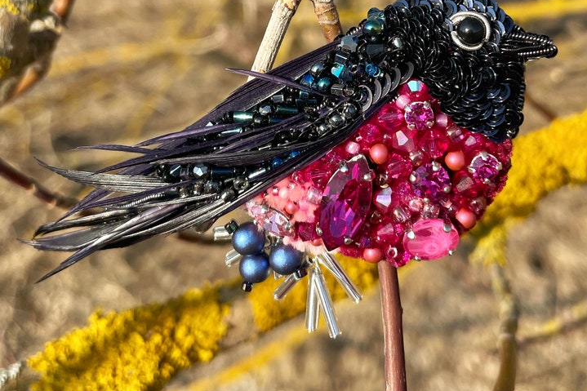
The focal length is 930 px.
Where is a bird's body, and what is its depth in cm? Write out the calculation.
Location: (335, 140)
Edge pixels: (37, 243), (555, 53)
Size in the image = √((555 - 37)² + (243 - 53)²) = 552 px
Physical size ≈ 8.2 cm
Depth = focal length · physical size / size in the image = 930 · 8.2 / 552 = 13.8 cm
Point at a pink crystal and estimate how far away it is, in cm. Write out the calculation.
Location: (345, 202)
Edge pixels: (330, 249), (362, 155)
Size in the image = √((362 - 330)² + (249 - 155)²) = 99 px
Physical size ≈ 1.5 cm
Depth = focal length · physical size / size in the image = 930 · 1.5 / 99 = 14.1 cm
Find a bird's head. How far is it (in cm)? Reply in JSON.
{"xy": [471, 56], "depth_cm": 14.1}
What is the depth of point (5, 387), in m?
0.156
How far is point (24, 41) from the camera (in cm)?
18.0
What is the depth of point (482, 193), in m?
0.148
